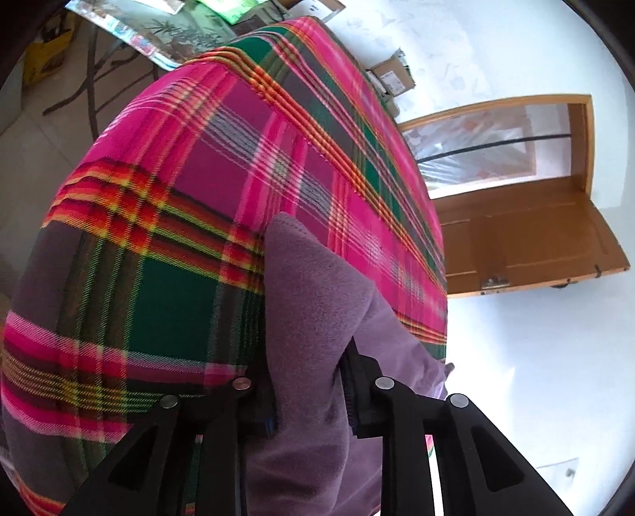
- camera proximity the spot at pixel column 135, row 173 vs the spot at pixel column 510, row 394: the spot at pixel column 135, row 173
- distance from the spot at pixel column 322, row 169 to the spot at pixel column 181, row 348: 17 cm
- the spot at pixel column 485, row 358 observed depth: 118 cm
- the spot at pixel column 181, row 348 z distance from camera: 9 cm
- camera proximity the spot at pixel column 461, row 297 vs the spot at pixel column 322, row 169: the spot at pixel column 322, row 169
